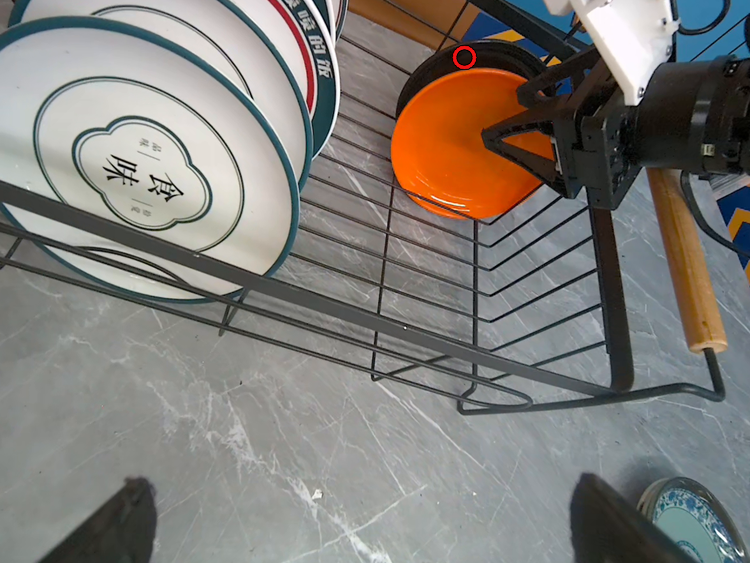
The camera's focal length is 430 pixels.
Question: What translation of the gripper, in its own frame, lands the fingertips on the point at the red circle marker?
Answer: Move the gripper 0.09 m right, 0.07 m up and 0.34 m forward.

